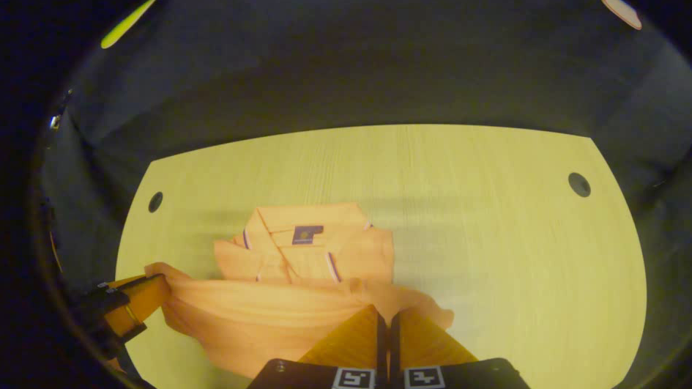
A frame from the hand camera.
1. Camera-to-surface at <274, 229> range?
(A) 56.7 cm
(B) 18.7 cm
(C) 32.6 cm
(C) 32.6 cm
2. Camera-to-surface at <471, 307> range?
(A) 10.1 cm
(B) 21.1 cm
(B) 21.1 cm
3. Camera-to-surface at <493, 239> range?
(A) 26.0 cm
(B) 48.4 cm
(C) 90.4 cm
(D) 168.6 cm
(A) 26.0 cm
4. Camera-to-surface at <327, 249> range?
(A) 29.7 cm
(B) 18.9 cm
(A) 29.7 cm
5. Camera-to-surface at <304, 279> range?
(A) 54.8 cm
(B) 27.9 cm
(B) 27.9 cm
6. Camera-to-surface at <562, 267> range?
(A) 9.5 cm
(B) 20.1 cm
(B) 20.1 cm
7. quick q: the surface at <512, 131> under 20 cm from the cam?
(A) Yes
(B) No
(B) No
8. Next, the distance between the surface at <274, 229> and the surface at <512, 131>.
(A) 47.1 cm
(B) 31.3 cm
(A) 47.1 cm
